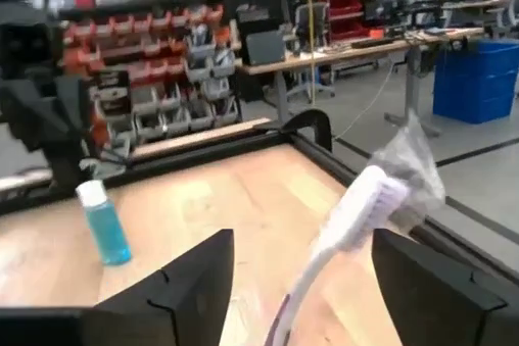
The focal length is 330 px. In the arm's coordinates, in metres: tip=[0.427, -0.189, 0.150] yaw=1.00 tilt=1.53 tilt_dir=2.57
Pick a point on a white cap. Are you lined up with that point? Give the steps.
White cap: at (91, 192)
Going straight down, the gripper lands: below the picture
Gap right in the picture ≈ -0.195 m
Gap up in the picture ≈ 0.203 m
Picture right, in the arm's axes = (cos(yaw), sin(yaw)) = (cos(1.00), sin(1.00)) = (0.540, 0.841)
Picture up, in the arm's axes = (-sin(yaw), cos(yaw)) = (-0.841, 0.540)
Move = gap right × picture right + gap up × picture up = -0.195 × (0.540, 0.841) + 0.203 × (-0.841, 0.540) = (-0.276, -0.054) m
Target = tip + move = (0.427, -0.189) + (-0.276, -0.054) = (0.151, -0.243) m
Length of the move = √((-0.276)² + (-0.054)²) = 0.281 m
Lined up (within 0.02 m)? 0.281 ≥ 0.02, so no
